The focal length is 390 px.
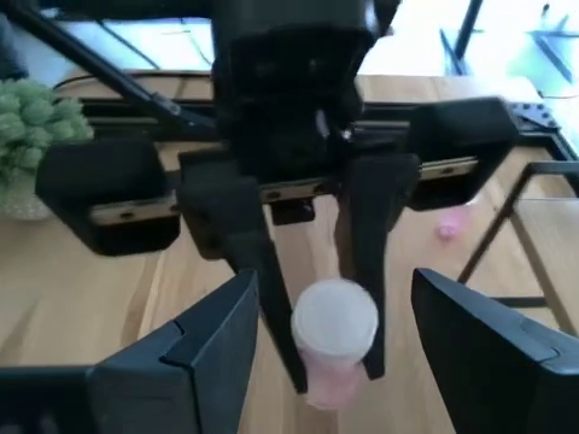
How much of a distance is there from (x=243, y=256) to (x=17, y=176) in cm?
32.9

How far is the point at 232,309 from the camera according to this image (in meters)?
0.079

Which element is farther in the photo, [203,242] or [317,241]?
[317,241]

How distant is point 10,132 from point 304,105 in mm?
317

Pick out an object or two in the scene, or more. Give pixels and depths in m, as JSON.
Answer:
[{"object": "held bottle", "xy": [334, 338], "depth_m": 0.122}]

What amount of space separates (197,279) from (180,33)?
0.535 metres

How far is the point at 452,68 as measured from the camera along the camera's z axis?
2.299 m

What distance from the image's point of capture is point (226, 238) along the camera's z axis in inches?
5.69

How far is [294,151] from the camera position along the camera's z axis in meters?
0.155

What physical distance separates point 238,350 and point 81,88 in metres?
0.637

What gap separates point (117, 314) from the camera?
0.369 meters

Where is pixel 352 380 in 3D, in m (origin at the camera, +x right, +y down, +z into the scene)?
(0.024, 0.060, 0.143)

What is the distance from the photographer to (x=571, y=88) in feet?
7.146

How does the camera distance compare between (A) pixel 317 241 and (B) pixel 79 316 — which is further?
(A) pixel 317 241

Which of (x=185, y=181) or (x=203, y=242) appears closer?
(x=185, y=181)

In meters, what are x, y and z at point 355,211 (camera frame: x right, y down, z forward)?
(0.025, -0.002, 0.149)

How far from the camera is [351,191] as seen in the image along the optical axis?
0.151m

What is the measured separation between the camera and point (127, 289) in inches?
15.19
